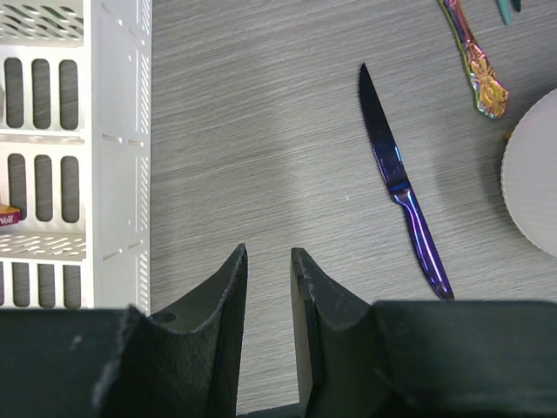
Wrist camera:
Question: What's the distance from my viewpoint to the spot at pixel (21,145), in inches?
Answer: 11.5 inches.

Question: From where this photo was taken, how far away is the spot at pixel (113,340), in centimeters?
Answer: 3.2 centimeters.

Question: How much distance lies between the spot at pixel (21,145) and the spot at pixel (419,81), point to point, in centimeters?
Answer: 34.3 centimeters.

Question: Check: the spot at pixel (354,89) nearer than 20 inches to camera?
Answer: Yes.

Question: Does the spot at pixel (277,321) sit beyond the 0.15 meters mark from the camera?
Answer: Yes.

